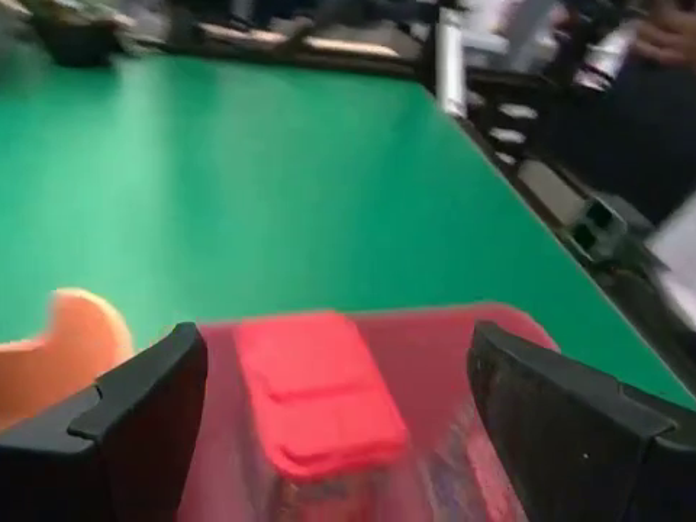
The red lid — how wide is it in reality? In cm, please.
5.1

